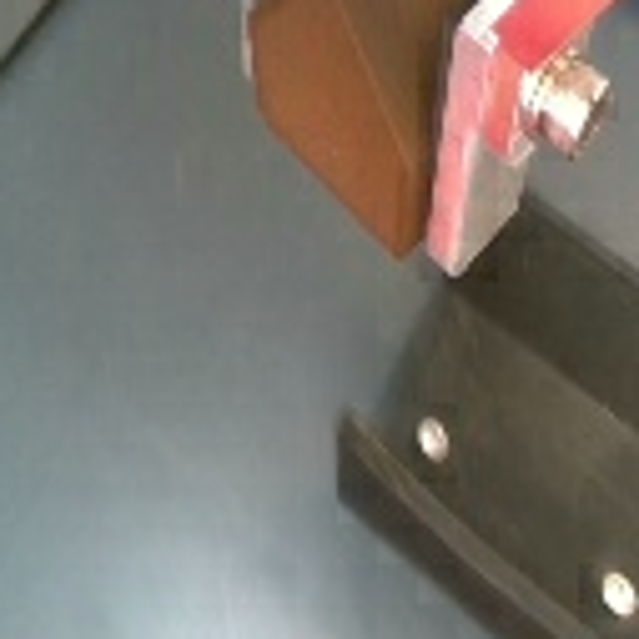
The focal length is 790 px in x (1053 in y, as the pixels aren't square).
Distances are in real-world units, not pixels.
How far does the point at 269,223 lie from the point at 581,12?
233mm

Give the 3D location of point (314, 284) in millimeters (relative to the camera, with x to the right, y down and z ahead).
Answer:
(-2, -11, 323)

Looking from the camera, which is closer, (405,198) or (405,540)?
(405,198)

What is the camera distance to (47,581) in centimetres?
29.3

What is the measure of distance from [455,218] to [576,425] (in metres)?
0.194

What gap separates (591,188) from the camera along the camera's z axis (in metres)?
0.333

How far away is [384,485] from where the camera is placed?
23.8 centimetres

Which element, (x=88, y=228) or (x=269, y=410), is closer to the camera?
(x=269, y=410)

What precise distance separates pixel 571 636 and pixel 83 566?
0.568ft

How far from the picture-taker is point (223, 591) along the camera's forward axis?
0.290 metres

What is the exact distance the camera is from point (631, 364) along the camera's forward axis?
0.290 meters

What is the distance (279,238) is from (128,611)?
124 mm

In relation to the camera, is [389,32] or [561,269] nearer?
[389,32]

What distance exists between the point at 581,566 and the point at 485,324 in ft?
0.248

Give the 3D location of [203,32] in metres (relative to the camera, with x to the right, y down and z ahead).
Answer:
(-0.053, -0.099, 0.360)

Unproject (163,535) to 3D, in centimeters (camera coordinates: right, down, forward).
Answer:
(-5.8, 6.0, 29.6)

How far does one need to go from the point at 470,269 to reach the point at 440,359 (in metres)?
0.029

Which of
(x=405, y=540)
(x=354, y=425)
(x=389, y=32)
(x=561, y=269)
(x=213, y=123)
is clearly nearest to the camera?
(x=389, y=32)

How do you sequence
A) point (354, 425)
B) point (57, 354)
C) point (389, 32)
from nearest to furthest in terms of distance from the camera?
point (389, 32) < point (354, 425) < point (57, 354)

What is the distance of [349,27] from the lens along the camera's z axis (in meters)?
0.122

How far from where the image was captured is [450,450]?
296mm

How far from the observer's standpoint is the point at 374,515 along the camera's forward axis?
0.275 m

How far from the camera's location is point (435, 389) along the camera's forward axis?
11.91 inches
